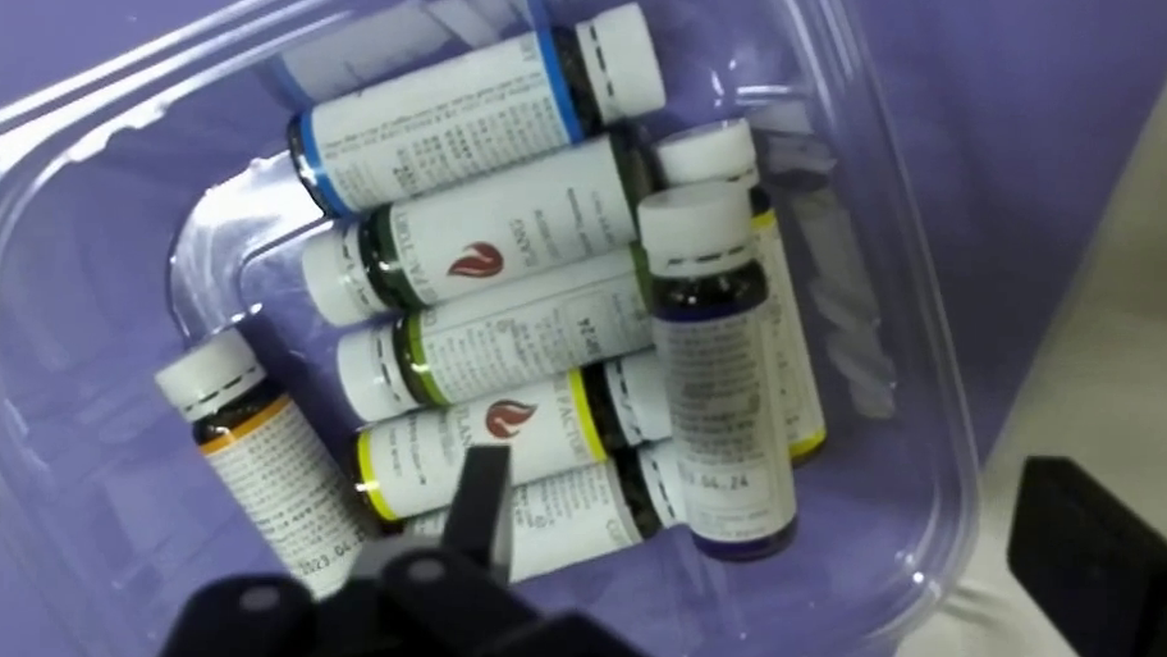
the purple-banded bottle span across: 0.024 meters
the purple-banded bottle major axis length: 0.080 meters
